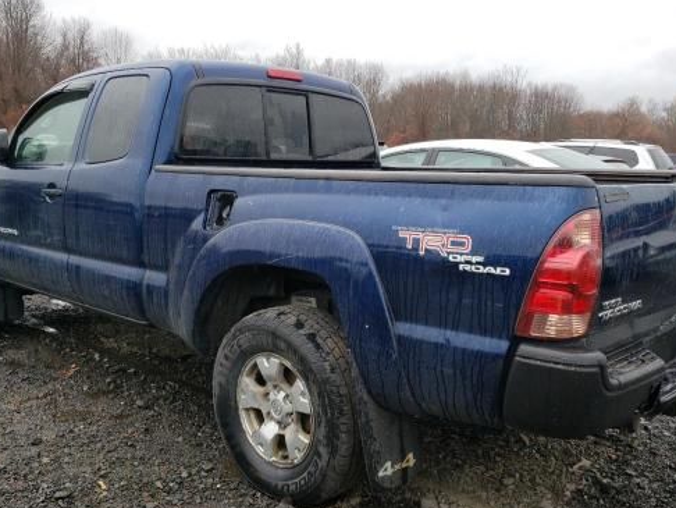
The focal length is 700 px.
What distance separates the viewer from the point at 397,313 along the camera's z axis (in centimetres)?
250

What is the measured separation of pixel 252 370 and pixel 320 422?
459mm

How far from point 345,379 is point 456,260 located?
73 cm

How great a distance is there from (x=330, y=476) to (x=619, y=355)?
3.96ft

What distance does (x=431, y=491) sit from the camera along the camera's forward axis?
3.13 m

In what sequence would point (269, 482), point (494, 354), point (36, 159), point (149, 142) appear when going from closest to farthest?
point (494, 354)
point (269, 482)
point (149, 142)
point (36, 159)

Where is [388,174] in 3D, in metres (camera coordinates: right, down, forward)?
(0.18, -0.29, 2.56)

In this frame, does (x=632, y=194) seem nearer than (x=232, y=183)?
Yes

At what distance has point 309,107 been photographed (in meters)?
4.36

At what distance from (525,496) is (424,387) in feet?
3.41

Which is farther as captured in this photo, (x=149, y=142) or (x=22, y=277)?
(x=22, y=277)

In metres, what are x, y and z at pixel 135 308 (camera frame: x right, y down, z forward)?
(-1.08, 0.29, 3.72)

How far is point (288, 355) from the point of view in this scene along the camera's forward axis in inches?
113

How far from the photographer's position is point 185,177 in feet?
11.0

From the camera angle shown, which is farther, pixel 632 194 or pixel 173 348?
pixel 173 348

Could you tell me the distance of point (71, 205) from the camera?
4040mm

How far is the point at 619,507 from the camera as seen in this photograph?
3040 mm

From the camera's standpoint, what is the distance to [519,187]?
2.26 m

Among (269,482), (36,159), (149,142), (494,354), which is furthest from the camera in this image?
(36,159)

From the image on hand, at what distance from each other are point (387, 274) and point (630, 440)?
6.77 ft

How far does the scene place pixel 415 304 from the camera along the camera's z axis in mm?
2446

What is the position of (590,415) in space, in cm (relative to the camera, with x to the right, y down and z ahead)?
(80, 51, 220)

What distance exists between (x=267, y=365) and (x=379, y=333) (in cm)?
67
